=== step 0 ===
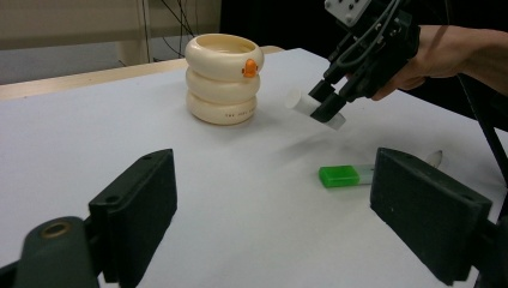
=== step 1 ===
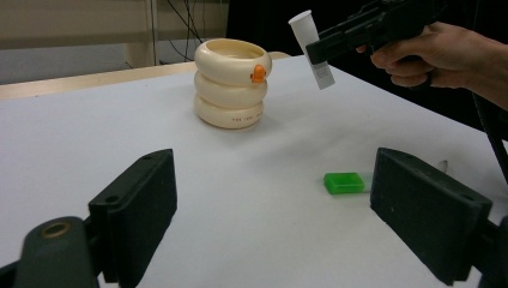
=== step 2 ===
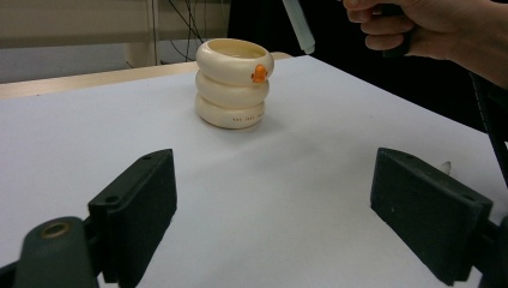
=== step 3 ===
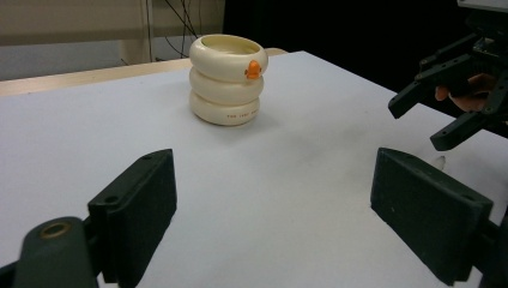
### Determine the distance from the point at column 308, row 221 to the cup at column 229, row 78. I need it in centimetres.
18.5

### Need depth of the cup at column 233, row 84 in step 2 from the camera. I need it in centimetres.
32.0

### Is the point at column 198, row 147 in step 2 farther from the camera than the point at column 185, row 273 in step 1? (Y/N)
Y.

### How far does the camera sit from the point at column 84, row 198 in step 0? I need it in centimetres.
23.7

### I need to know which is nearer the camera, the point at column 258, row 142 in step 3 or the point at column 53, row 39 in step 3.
point at column 258, row 142 in step 3

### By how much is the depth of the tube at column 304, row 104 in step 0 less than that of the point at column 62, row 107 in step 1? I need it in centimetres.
4.6

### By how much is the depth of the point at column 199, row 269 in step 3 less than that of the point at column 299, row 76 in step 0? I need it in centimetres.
34.8

